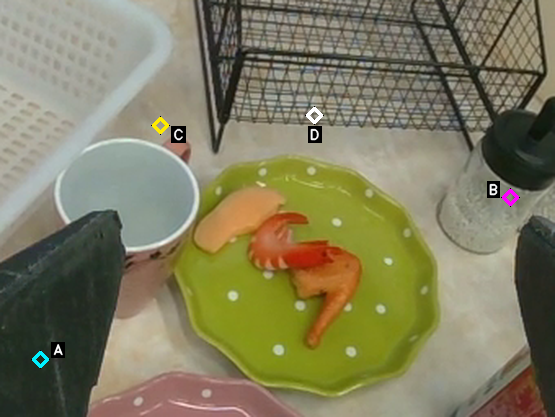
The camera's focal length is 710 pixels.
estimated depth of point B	0.520 m
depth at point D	0.629 m
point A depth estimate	0.111 m
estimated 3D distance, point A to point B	0.460 m
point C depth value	0.584 m
